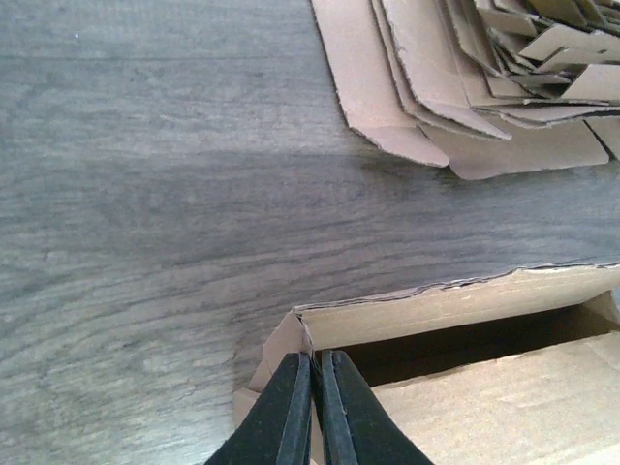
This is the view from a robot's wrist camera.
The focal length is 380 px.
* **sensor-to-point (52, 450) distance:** 17.4 cm
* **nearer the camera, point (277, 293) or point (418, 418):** Point (418, 418)
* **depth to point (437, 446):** 12.4 cm
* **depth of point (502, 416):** 13.4 cm
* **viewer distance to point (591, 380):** 15.0 cm
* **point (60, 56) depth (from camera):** 22.6 cm
